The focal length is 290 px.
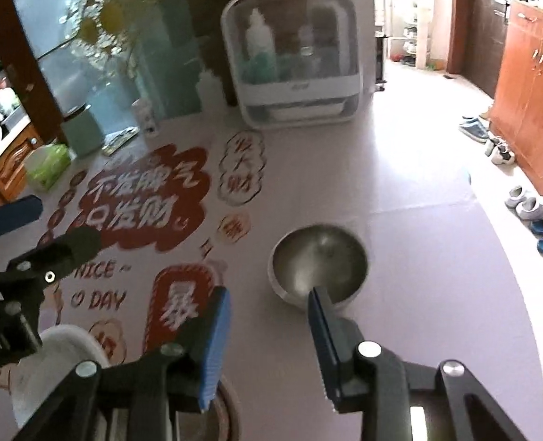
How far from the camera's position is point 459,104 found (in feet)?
6.30

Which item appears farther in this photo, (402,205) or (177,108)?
(177,108)

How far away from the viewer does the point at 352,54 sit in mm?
466

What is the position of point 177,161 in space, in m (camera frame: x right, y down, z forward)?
(-0.200, -0.125, 0.580)

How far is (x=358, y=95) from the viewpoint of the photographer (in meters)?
0.53

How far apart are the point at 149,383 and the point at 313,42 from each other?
56.8 cm

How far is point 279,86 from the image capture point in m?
0.50

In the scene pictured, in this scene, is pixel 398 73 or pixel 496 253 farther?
pixel 398 73

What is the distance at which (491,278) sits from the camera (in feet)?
1.01

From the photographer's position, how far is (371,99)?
64.2 cm

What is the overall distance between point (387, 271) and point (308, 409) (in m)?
0.20

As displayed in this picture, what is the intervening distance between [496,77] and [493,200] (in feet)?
5.26

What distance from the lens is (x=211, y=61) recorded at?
64.2 cm

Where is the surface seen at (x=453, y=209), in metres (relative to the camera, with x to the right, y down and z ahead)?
(0.290, -0.017, 0.395)

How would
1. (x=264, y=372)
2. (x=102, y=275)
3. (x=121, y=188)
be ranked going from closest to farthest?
(x=264, y=372) → (x=102, y=275) → (x=121, y=188)

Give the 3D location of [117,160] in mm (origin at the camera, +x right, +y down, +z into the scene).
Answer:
(-385, -151, 636)

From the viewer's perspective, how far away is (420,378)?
68 mm

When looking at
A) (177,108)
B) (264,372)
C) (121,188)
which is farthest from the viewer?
(177,108)

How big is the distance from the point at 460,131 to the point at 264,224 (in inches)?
76.58

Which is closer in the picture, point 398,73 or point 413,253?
point 413,253

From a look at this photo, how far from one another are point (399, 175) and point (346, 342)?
0.44m

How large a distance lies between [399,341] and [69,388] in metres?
0.32

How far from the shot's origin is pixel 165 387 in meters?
0.07
